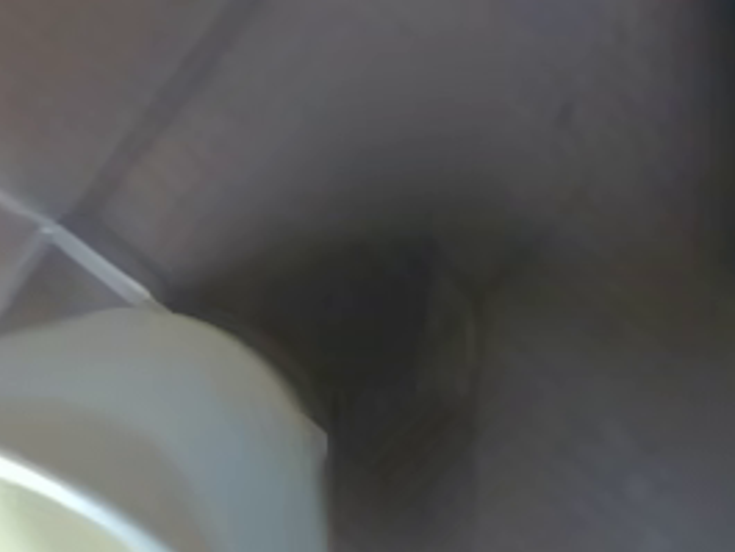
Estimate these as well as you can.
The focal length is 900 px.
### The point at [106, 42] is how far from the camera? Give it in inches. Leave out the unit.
6.9

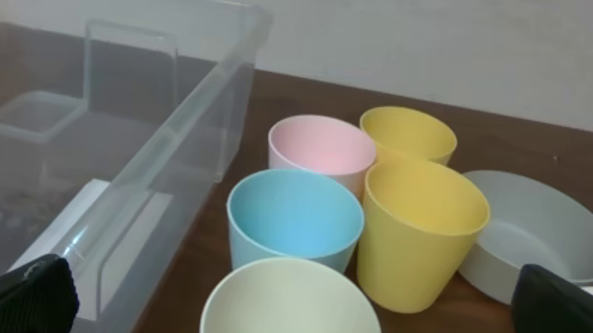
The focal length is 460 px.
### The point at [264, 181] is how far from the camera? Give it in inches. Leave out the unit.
11.1

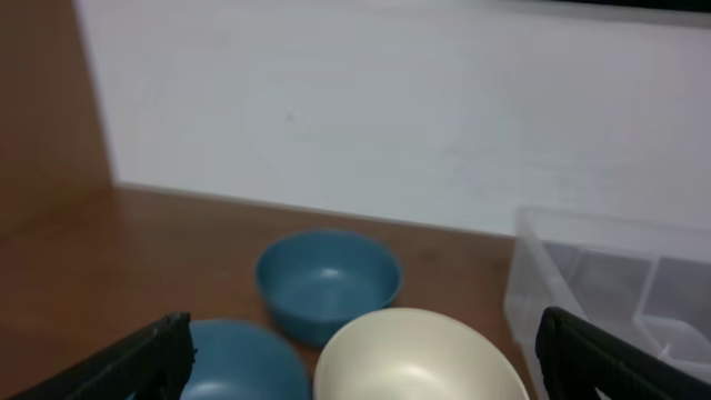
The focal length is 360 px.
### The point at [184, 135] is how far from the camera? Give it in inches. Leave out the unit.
25.5

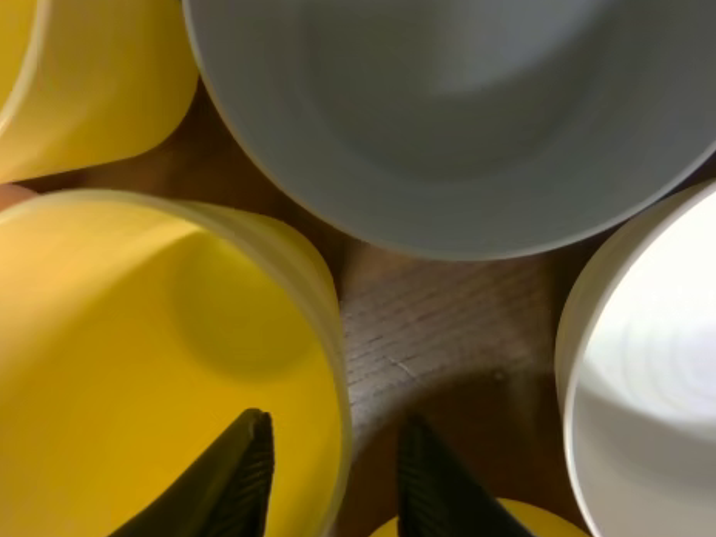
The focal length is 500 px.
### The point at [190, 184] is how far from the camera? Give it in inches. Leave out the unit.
6.1

